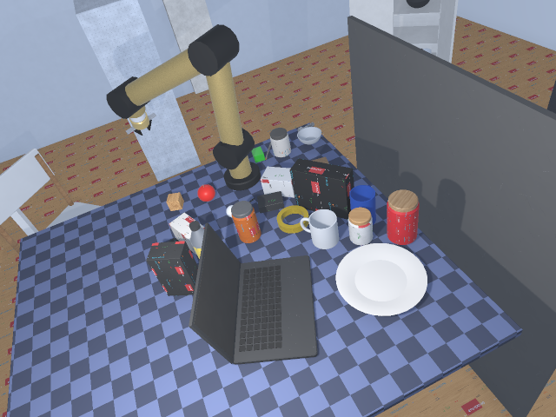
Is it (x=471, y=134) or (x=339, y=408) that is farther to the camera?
(x=471, y=134)

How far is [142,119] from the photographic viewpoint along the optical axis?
5.218 ft

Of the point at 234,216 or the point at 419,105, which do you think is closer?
the point at 234,216

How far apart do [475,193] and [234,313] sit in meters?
0.821

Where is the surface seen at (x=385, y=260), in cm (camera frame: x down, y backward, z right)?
(14.8, -119.4, 30.8)

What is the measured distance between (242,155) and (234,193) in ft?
0.507

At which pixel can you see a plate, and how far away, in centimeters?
[381, 279], 115.0 centimeters

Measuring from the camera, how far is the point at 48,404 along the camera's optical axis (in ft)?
3.493

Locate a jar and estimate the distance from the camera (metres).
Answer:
[246,221], 1.270 metres

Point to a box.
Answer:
(270, 201)

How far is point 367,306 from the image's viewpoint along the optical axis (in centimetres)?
108.8

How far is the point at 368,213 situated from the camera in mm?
1203

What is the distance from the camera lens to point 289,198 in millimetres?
1462

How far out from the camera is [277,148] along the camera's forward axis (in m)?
1.611

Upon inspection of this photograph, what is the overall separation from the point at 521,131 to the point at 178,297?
40.53 inches

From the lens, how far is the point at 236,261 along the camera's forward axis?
4.091ft

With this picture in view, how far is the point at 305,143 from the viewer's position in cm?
165.5

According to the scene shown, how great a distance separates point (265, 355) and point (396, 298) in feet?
1.224

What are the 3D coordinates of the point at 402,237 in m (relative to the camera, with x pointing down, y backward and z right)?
(0.084, -1.197, 0.359)

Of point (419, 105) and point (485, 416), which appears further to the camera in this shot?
point (485, 416)
